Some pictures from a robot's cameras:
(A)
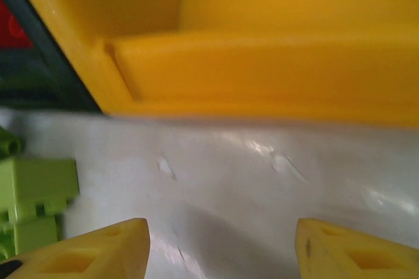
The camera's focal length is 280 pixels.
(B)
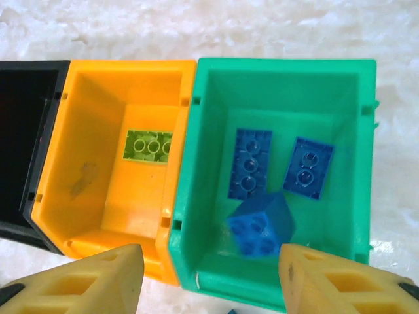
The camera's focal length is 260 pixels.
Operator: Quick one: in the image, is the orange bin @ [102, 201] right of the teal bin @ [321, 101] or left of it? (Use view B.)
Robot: left
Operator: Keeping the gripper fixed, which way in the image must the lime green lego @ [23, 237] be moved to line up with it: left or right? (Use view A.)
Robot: right
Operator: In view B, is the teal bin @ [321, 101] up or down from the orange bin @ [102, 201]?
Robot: up
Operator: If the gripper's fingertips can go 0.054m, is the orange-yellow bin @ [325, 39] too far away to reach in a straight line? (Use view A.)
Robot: yep
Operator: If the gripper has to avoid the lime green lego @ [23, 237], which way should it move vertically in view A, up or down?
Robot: up
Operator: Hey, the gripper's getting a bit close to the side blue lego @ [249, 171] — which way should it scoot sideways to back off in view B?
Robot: left
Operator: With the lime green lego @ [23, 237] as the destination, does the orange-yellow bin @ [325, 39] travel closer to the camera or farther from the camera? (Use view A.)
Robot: farther
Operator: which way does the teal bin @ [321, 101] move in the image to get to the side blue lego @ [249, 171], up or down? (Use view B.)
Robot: down
